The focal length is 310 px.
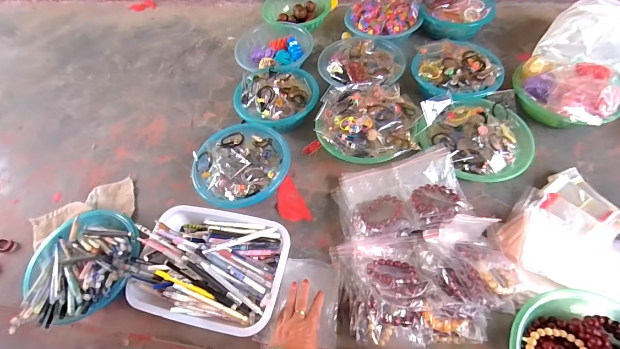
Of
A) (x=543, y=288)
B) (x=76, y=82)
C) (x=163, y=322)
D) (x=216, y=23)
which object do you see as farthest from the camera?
(x=216, y=23)

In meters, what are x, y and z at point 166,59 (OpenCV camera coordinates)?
(-0.490, -0.392, 1.060)

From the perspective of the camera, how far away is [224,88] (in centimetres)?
99.6

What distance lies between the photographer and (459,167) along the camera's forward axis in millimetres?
686

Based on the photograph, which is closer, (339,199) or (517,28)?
(339,199)

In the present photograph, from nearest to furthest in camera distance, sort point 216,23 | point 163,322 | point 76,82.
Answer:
point 163,322, point 76,82, point 216,23

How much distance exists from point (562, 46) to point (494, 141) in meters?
0.38

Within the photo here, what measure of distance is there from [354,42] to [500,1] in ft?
2.03

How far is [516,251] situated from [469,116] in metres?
0.31

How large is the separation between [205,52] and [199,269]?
0.83m

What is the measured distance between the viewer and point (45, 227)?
75.2cm

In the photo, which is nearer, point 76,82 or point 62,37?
point 76,82

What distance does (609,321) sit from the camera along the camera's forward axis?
506 mm

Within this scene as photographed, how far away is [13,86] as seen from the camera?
105.0 centimetres

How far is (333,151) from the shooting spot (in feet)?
2.45

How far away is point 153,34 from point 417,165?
1.09 m

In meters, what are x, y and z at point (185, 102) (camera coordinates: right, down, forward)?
(-0.384, -0.221, 0.954)

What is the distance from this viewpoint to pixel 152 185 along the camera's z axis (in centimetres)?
79.8

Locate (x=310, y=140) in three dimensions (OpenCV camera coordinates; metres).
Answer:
(0.001, -0.093, 0.836)

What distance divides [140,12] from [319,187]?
45.11 inches

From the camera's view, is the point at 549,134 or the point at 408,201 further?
the point at 549,134

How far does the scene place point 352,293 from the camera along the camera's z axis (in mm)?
585

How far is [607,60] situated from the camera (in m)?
0.88
